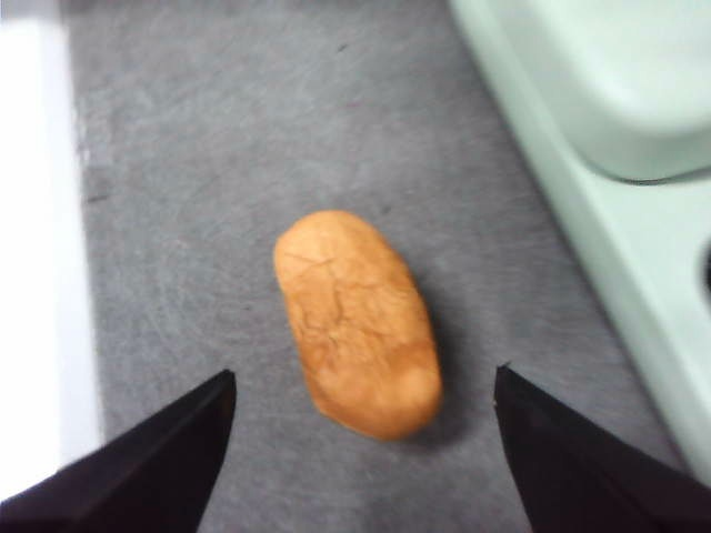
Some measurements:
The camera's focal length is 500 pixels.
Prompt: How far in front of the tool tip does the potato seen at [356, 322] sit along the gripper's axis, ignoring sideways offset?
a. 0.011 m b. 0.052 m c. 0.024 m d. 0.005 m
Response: b

